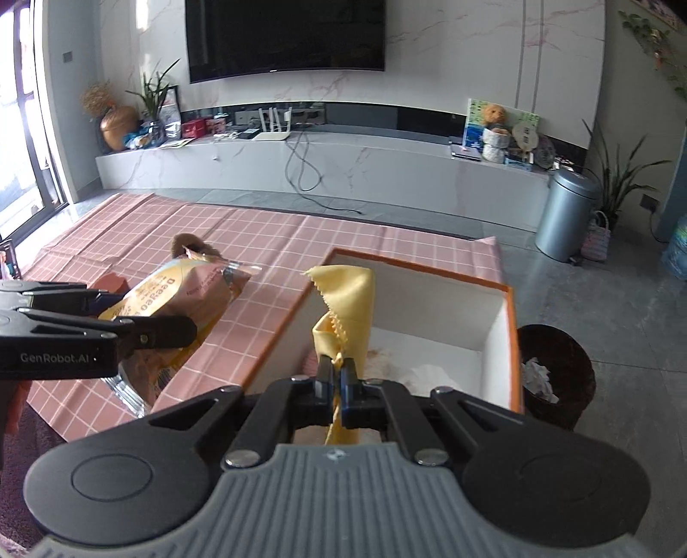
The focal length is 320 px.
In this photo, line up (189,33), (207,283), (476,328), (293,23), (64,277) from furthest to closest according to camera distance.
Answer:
(189,33) → (293,23) → (64,277) → (476,328) → (207,283)

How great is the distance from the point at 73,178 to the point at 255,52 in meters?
1.888

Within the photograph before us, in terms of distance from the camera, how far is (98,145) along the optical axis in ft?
6.214

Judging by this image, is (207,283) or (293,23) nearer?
(207,283)

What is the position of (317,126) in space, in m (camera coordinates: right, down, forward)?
(-0.127, -0.928, 1.667)

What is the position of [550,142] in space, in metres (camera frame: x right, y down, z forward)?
(1.132, -0.785, 1.316)

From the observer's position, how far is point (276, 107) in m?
1.636

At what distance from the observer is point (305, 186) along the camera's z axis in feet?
5.459

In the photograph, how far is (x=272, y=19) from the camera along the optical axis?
1226 mm

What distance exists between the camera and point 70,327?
108 mm

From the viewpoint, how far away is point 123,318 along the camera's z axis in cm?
13.8

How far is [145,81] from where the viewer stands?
1.628 meters

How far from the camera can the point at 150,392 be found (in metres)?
0.144

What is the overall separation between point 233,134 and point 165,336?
6.267ft

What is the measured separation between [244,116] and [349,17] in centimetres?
89.7

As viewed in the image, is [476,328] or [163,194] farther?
[163,194]

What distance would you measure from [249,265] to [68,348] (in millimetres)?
458

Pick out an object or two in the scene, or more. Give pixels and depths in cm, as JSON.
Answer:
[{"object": "open orange box", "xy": [511, 335], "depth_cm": 27.7}, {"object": "yellow cloth", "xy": [345, 301], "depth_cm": 16.0}]
